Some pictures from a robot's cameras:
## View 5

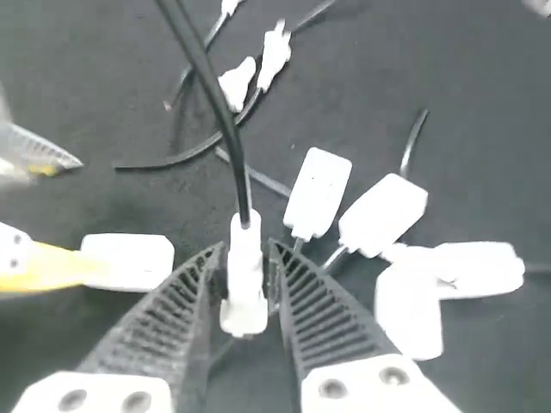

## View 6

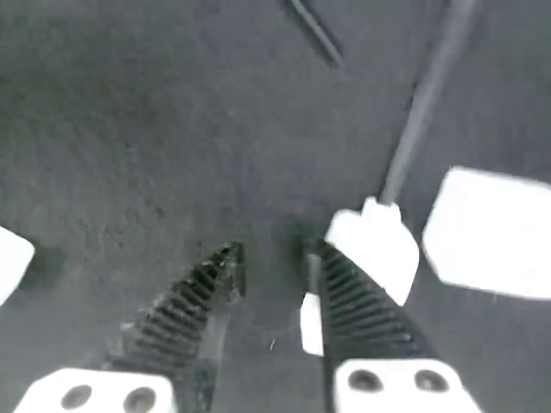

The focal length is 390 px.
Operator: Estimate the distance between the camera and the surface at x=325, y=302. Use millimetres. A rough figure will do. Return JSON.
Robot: {"answer_mm": 103}
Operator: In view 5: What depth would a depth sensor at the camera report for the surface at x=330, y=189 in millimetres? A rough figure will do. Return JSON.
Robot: {"answer_mm": 251}
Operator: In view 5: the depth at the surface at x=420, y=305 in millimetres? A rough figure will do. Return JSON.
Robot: {"answer_mm": 227}
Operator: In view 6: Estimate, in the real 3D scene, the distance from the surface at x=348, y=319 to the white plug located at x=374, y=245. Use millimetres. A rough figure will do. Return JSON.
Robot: {"answer_mm": 49}
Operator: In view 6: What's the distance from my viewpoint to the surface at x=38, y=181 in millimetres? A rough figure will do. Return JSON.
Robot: {"answer_mm": 141}
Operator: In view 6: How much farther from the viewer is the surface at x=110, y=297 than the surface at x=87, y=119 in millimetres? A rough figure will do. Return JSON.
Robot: {"answer_mm": 36}
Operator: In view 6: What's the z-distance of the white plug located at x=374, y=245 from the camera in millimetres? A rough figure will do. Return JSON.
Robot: {"answer_mm": 139}
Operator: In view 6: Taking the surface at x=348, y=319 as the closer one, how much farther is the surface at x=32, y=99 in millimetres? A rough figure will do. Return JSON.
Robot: {"answer_mm": 31}
